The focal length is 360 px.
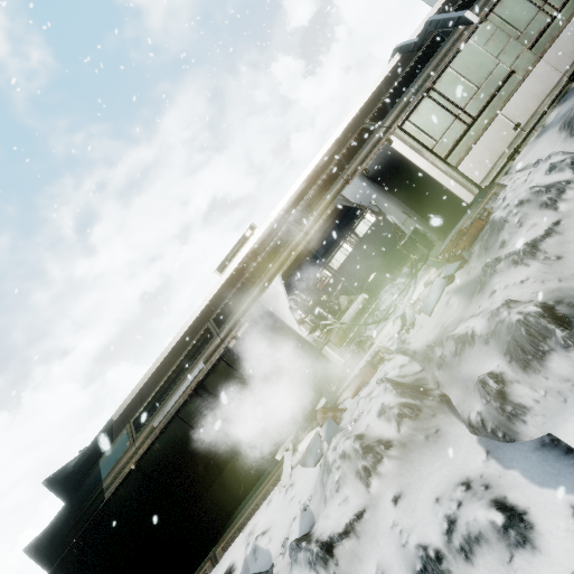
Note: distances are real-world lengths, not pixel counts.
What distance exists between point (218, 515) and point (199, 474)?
1077 mm

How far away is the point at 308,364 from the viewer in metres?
8.85

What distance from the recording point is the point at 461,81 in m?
8.68

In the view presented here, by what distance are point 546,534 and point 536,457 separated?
0.73 m

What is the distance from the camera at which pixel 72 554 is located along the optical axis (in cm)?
947

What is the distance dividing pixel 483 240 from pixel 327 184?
8645 mm

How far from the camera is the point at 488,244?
20.4ft

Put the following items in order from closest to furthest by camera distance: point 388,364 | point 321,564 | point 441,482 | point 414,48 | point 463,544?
point 463,544, point 441,482, point 321,564, point 388,364, point 414,48

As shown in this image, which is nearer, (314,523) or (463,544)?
(463,544)

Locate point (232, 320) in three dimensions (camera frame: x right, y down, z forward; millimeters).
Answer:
(-1434, 877, 9737)

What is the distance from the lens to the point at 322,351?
30.0 ft

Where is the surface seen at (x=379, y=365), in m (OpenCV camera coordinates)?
(1.90, 1.57, 7.25)

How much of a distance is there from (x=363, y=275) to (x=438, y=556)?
14150 millimetres

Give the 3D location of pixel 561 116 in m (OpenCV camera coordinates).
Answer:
(6.34, -3.93, 7.72)

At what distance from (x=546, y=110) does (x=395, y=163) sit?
4051mm

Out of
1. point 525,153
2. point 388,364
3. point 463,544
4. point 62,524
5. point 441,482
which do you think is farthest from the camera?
point 62,524

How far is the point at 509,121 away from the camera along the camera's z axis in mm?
8614

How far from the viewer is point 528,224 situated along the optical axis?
5392mm

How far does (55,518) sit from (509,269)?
13.0 meters

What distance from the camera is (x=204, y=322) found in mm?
11603

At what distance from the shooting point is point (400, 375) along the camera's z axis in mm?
6256

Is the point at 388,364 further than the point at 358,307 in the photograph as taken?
No
